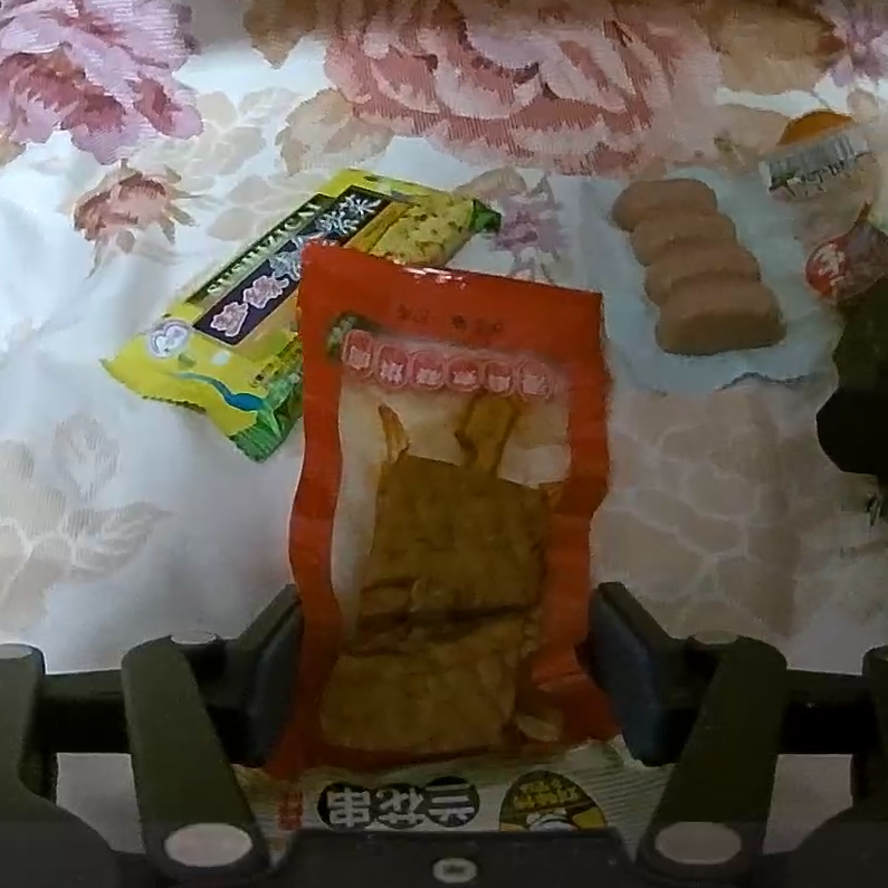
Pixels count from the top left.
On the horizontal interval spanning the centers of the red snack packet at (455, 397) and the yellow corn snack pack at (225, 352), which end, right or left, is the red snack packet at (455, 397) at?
right
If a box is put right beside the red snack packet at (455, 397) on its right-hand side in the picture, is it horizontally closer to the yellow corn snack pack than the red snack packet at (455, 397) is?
no
